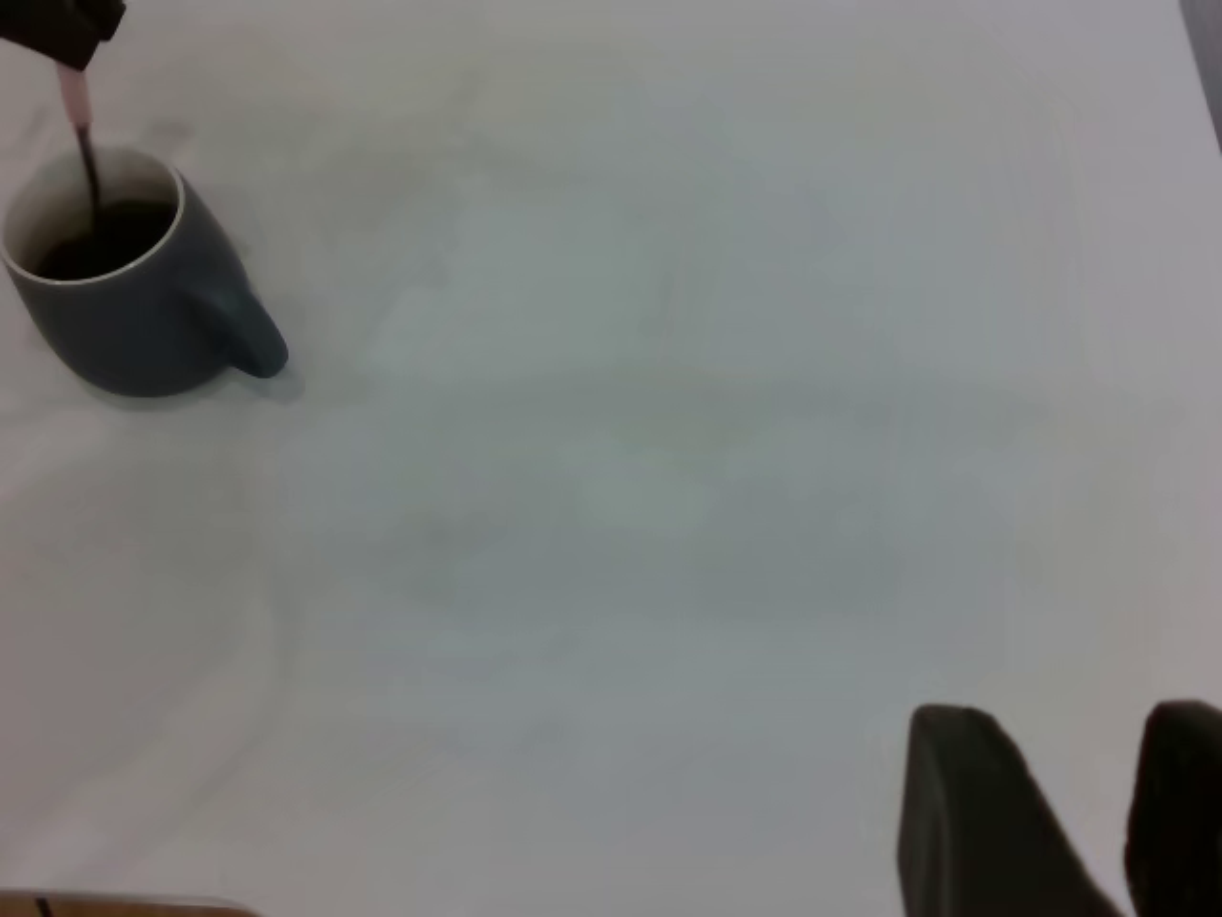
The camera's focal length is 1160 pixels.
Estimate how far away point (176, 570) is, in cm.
52.4
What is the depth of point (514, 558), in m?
0.525
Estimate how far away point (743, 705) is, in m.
0.491
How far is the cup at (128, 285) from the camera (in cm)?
51.1
